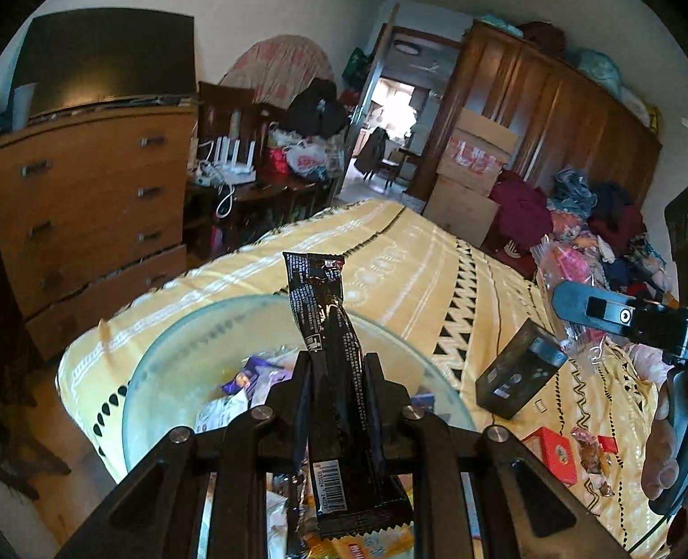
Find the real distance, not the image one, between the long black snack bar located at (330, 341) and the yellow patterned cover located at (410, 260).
30.4 in
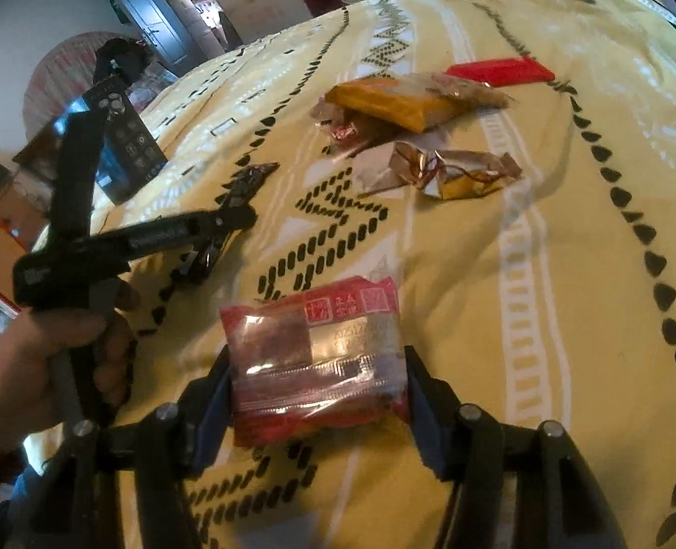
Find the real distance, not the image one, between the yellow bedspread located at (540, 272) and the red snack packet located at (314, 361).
4.2 in
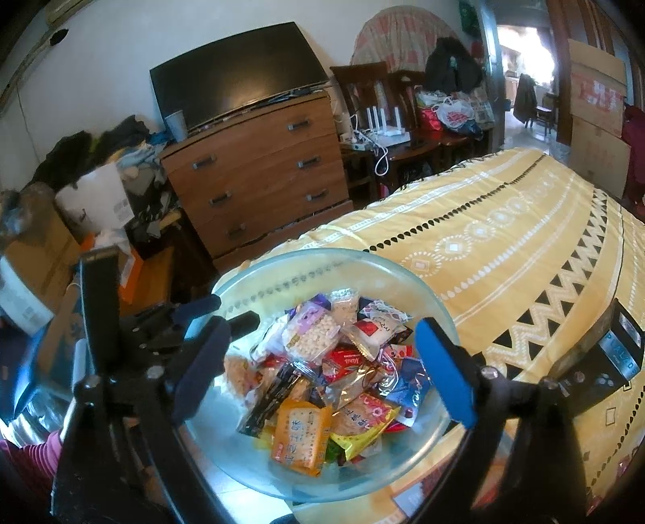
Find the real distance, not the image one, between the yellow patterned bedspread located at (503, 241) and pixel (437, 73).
62.7 in
